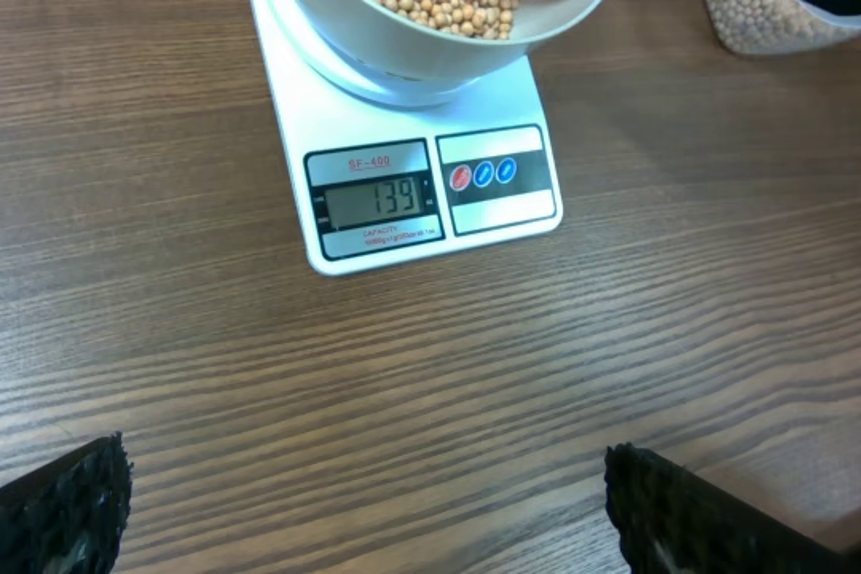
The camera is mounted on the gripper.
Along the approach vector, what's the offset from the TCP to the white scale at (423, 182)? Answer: Looks like 20.1 cm.
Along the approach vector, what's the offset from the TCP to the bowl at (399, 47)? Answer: Looks like 15.9 cm.
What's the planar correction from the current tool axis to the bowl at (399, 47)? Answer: It's 0.7 cm to the right and 6.8 cm up.
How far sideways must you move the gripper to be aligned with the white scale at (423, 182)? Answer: 2.2 cm to the right, roughly.
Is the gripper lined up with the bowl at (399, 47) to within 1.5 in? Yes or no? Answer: no
